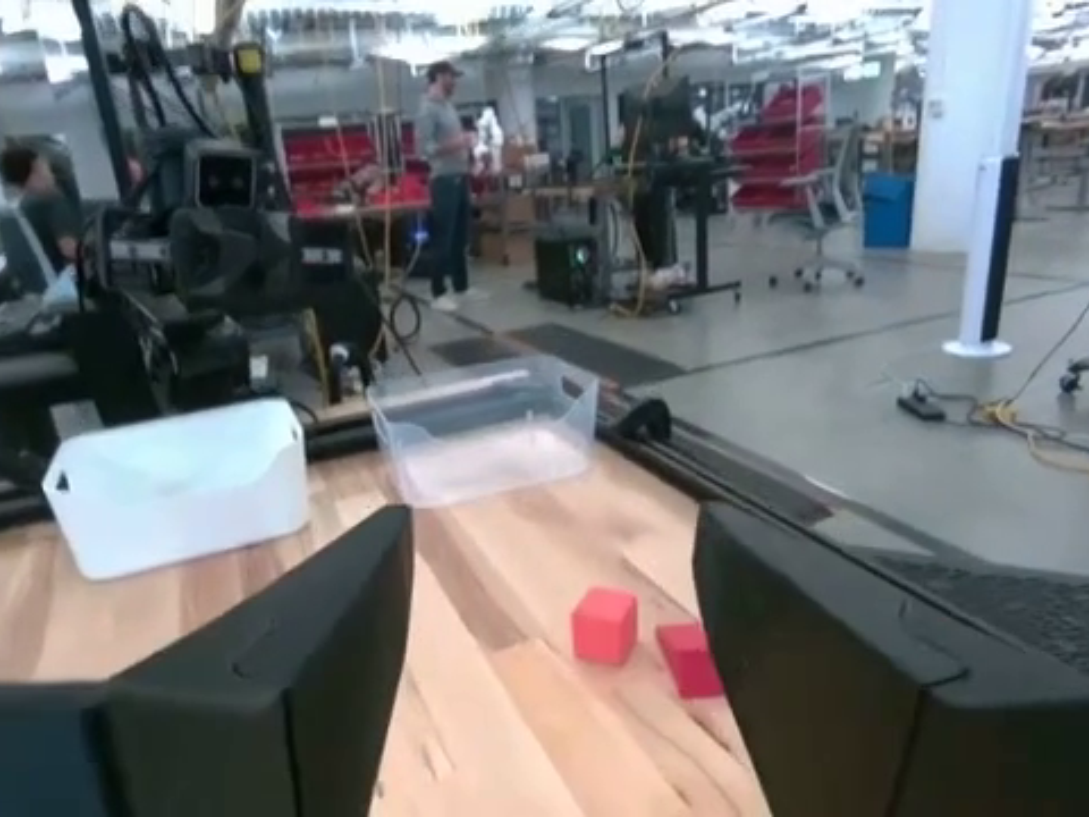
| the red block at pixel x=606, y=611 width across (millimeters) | 37 |
